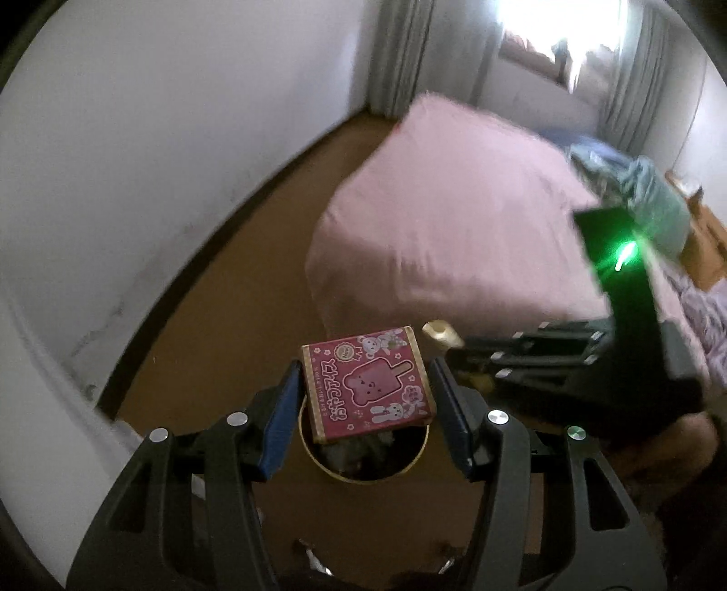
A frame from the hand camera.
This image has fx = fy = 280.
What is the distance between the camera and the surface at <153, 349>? 69.3cm
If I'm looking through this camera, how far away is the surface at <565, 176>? 118.8cm
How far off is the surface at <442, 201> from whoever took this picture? 64.1cm
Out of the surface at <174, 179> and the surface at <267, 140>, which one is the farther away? The surface at <267, 140>
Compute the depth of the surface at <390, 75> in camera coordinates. 193.9cm
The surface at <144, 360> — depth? 66.5cm
